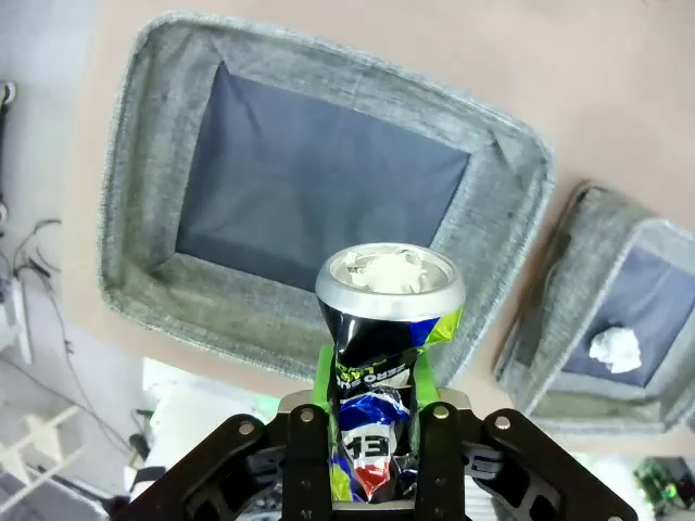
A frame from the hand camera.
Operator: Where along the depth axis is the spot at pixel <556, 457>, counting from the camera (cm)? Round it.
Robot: 8 centimeters
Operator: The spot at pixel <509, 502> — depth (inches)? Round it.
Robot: 4 inches
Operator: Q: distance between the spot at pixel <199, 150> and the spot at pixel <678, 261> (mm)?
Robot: 485 millimeters
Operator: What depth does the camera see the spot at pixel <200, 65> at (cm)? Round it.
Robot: 26 centimeters
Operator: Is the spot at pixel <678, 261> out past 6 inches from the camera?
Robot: yes
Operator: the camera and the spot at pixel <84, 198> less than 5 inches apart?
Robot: no
